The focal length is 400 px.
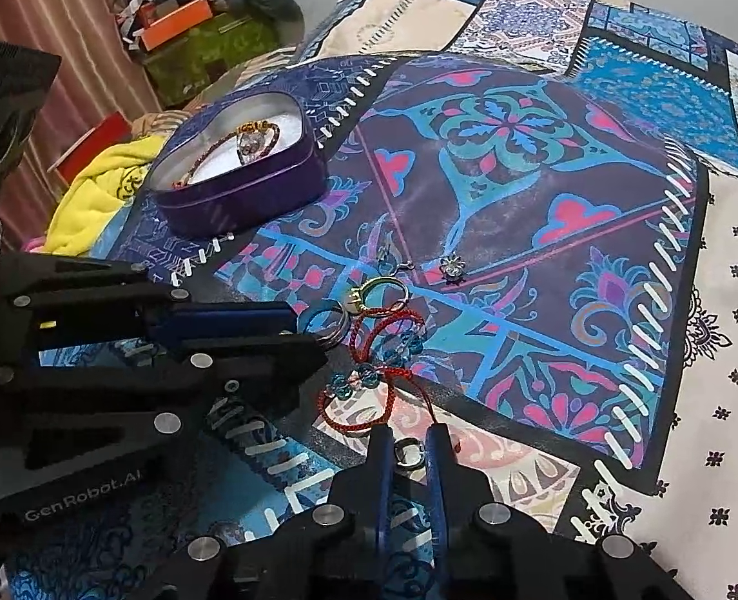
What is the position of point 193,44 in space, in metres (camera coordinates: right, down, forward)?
(-0.684, -0.990, 1.189)

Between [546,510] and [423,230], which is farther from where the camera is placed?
[423,230]

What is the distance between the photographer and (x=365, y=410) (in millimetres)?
128

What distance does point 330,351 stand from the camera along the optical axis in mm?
146

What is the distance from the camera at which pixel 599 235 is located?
0.147m

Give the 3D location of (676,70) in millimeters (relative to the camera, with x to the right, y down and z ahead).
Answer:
(401, -330, 350)

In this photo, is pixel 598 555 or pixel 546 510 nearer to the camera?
pixel 598 555

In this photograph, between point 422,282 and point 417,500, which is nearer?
point 417,500

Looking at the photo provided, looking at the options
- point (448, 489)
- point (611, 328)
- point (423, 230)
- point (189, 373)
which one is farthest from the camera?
point (423, 230)

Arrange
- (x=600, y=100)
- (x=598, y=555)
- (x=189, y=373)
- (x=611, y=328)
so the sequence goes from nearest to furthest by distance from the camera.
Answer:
1. (x=598, y=555)
2. (x=189, y=373)
3. (x=611, y=328)
4. (x=600, y=100)

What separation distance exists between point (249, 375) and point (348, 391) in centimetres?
3.4

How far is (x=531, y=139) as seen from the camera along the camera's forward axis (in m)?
0.174

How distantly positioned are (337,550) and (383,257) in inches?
4.82

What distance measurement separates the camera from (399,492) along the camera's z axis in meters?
0.108

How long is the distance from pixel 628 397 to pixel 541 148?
4.74 inches

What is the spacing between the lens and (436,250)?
167mm

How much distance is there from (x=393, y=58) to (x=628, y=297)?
235 mm

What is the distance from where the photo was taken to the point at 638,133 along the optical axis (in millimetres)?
174

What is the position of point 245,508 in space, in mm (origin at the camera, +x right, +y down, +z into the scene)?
(-41, 65, 109)

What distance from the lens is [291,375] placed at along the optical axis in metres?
0.139

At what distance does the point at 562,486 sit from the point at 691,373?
72 mm

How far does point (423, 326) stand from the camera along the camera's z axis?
0.481 ft
